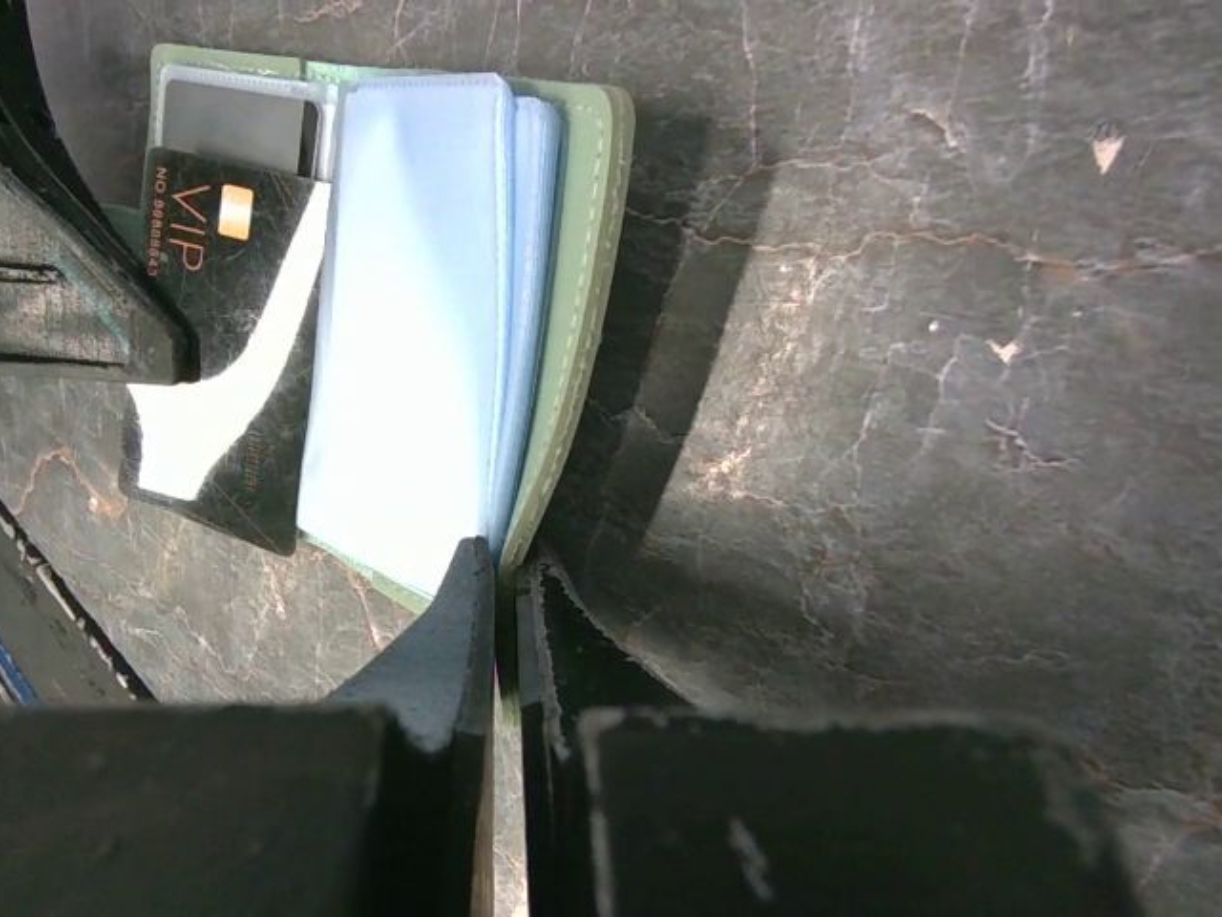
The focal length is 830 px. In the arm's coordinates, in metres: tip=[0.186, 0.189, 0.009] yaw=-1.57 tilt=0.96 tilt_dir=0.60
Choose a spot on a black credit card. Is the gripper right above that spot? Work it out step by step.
Black credit card: pixel (233, 218)
Going straight down, the gripper lands at: (532, 547)
Error right in the image ≈ -0.073 m
Error up in the image ≈ 0.065 m
Image right, in the arm's axes = (cos(yaw), sin(yaw)) = (cos(-1.57), sin(-1.57)) = (0.001, -1.000)
Image up, in the arm's axes = (-sin(yaw), cos(yaw)) = (1.000, 0.001)
Move = error right · image right + error up · image up = -0.073 · (0.001, -1.000) + 0.065 · (1.000, 0.001) = (0.065, 0.073) m
Goal = tip + move = (0.186, 0.189) + (0.065, 0.073) = (0.251, 0.262) m
Distance to move = √(0.065² + 0.073²) = 0.098 m
Lined up (within 0.02 m)? 0.098 ≥ 0.02, so no
